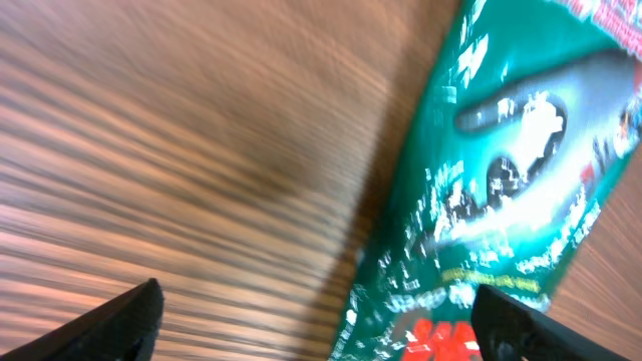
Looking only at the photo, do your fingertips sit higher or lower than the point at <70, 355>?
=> higher
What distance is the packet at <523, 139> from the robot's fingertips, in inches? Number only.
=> 3.8
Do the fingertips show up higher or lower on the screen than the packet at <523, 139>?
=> lower
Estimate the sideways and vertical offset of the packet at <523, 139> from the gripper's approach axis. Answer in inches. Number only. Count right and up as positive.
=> [3.1, 1.3]
